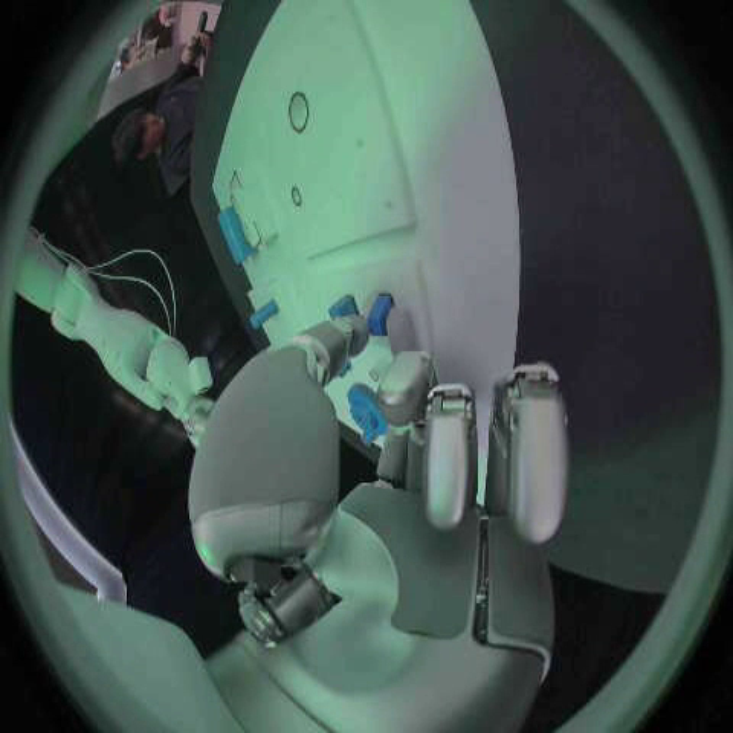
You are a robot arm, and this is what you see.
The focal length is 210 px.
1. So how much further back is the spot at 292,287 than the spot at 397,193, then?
13.2 cm
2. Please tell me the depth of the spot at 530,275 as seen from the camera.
7.5 cm
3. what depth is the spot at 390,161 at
8.2 cm
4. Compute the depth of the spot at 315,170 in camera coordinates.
11.0 cm
